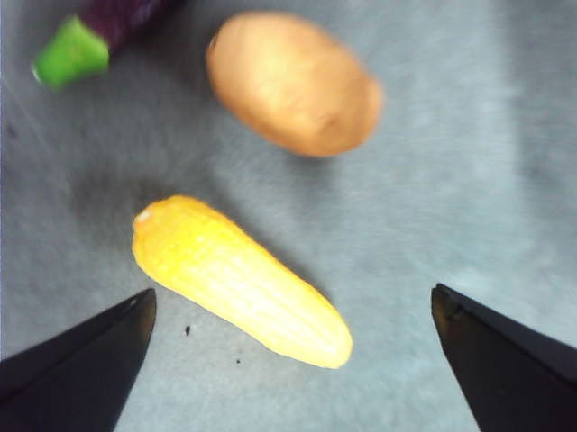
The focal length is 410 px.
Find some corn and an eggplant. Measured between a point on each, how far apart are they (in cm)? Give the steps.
Corn: pixel (239, 280), depth ~ 18.6 cm
Eggplant: pixel (89, 36), depth ~ 17.8 cm
Offset across the image ~ 12.4 cm
Depth offset = 18.6 - 17.8 = 0.8 cm
Straight-line distance = sqrt(offset across the image**2 + depth offset**2) = sqrt(12.4**2 + 0.8**2) = 12.4 cm
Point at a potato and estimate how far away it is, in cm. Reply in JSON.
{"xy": [294, 82], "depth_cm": 18.5}
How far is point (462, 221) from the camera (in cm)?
30.4
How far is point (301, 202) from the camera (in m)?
0.247
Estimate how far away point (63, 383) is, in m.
0.086
